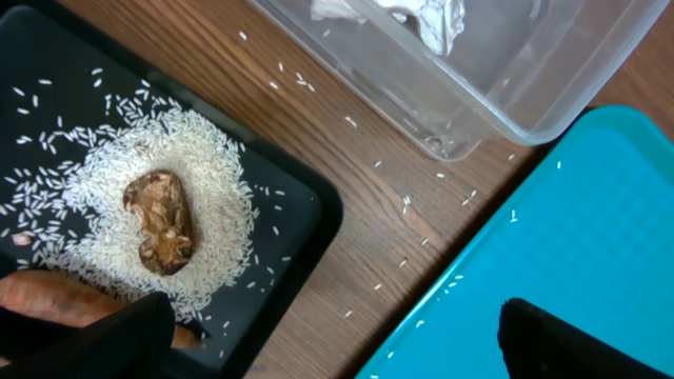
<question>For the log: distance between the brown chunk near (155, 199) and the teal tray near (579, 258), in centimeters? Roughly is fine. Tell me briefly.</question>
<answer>33 cm or so.</answer>
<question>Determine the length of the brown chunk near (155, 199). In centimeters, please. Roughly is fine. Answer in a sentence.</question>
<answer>It's about 7 cm long.</answer>
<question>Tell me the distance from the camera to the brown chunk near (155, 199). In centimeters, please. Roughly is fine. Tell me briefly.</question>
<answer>Around 22 cm.</answer>
